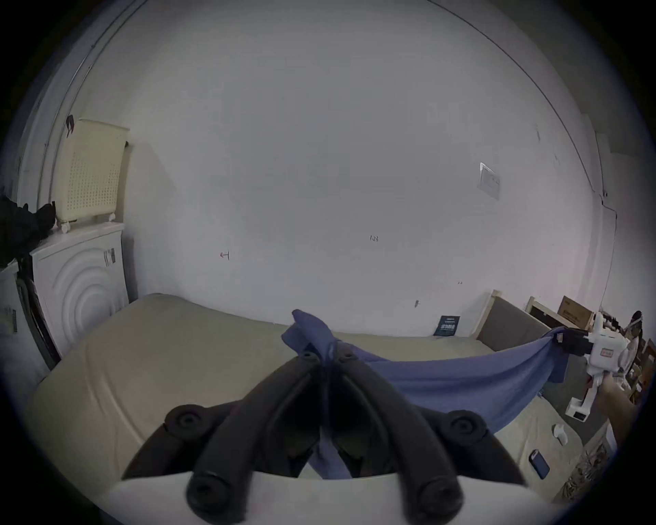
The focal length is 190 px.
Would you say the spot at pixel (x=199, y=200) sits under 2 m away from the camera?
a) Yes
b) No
a)
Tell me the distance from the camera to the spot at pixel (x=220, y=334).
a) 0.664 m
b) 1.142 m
a)
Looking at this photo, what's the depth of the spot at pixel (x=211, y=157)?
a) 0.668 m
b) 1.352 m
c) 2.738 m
a)
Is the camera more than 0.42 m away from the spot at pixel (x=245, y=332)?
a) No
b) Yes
b)
